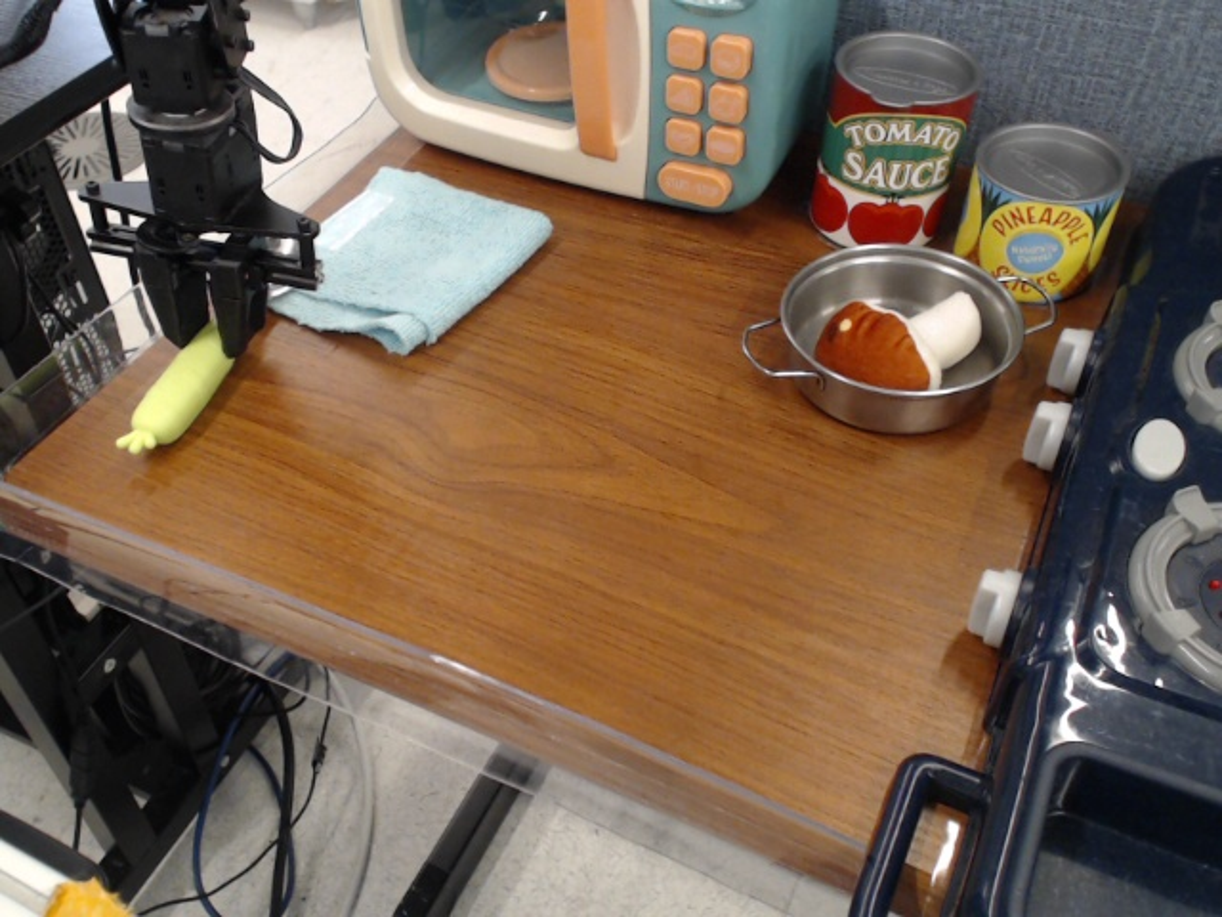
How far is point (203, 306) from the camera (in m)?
0.526
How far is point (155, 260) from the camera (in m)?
0.483
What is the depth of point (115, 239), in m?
0.492
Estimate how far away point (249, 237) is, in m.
0.487
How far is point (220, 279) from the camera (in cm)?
48.3
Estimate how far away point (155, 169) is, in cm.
45.9
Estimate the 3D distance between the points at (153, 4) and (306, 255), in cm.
10.8
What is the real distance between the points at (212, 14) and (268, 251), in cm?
10.4
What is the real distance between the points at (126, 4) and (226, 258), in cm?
10.1
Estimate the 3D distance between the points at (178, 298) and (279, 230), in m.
0.064
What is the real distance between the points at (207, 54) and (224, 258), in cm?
8.3
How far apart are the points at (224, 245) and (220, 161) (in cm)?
4.3
